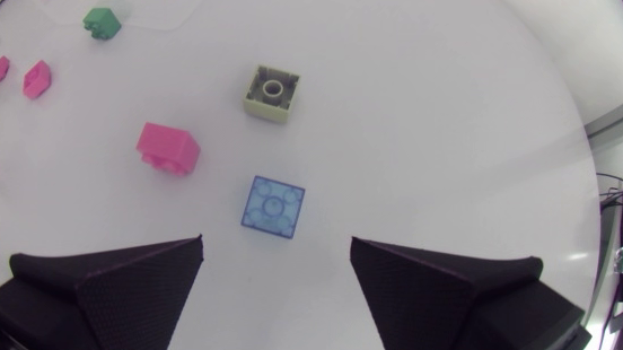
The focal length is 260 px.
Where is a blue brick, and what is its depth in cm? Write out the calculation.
Position in the image: (273, 206)
Edge pixels: (247, 200), (298, 214)
Size in pixels = sqrt((298 - 247)^2 + (214 - 200)^2) = 53 px
True size ≈ 3.1 cm
Depth = focal length * true size / size in pixels = 260 * 3.1 / 53 = 15.2 cm
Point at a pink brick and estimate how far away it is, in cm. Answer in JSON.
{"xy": [168, 147], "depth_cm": 14.1}
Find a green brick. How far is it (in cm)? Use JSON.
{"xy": [101, 20], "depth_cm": 16.8}
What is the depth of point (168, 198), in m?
0.164
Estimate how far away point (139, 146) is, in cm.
14.0
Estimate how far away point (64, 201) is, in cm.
15.8
